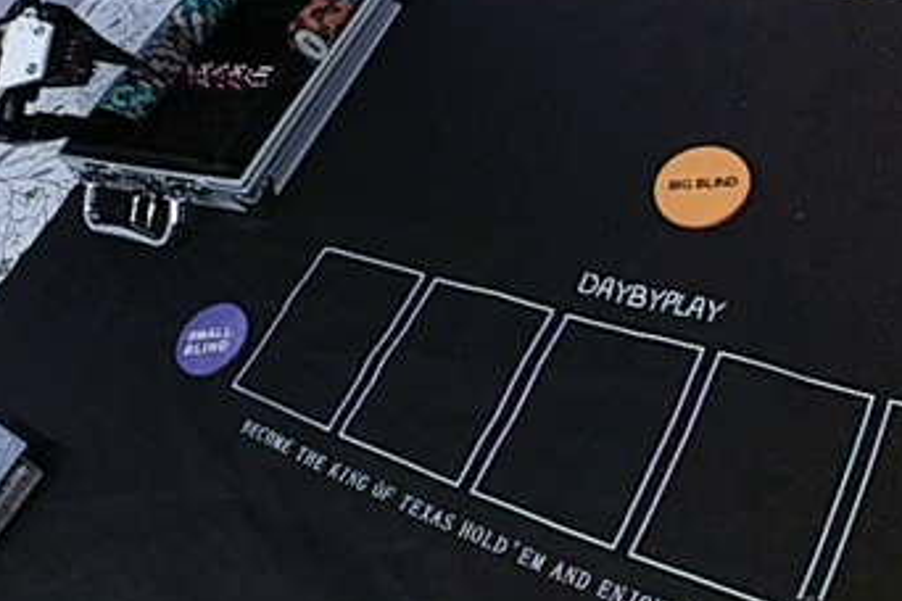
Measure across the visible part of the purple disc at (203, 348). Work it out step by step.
Actual size ≈ 4.8 cm
Opposite edges: (182, 369), (242, 310)
Size in the image = √((242 - 182)² + (369 - 310)²) = 84 px
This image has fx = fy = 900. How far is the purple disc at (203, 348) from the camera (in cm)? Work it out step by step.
Depth = focal length · actual size / size in the image = 900 · 4.8 / 84 = 51.4 cm
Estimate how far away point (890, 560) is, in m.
0.27
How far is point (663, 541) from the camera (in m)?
0.32
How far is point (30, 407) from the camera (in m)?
0.53
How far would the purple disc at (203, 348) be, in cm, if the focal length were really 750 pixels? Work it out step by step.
Depth = focal length · actual size / size in the image = 750 · 4.8 / 84 = 42.9 cm
